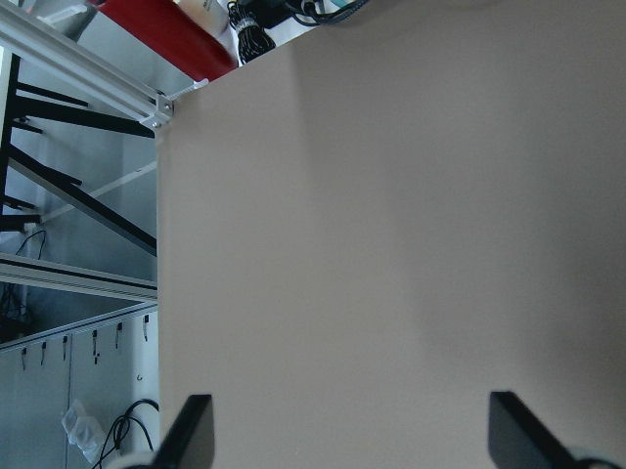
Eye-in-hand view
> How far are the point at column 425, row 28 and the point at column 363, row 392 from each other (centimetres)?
34.9
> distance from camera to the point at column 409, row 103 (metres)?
0.441
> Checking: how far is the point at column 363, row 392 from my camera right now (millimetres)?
390
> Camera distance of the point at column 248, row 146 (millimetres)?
544
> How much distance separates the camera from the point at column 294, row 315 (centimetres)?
45.0
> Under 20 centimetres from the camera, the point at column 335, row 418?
No.
